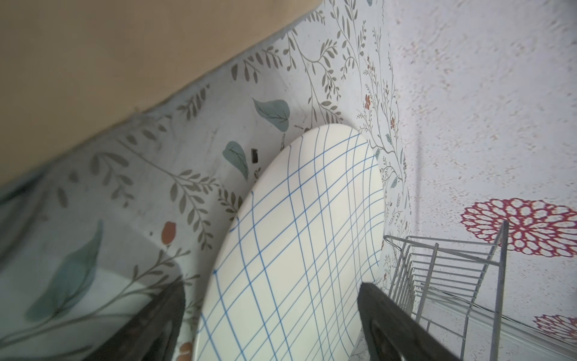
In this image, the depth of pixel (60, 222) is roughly 68 millimetres.
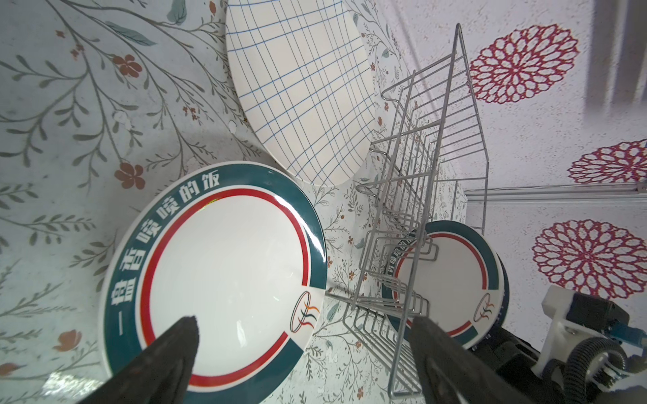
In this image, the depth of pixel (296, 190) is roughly 234 millimetres.
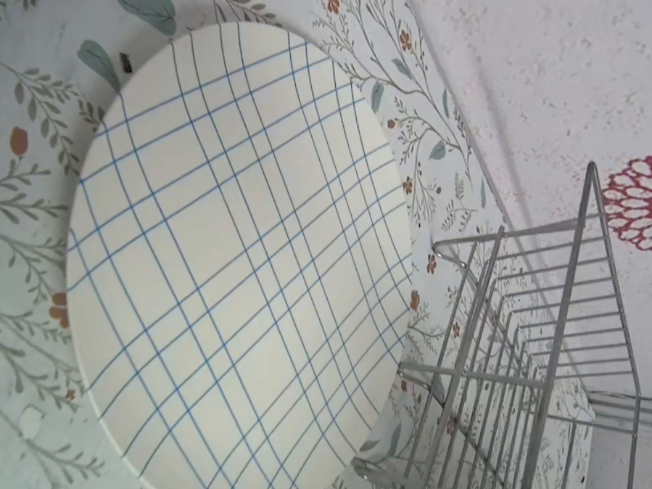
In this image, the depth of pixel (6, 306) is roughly 179 millimetres.
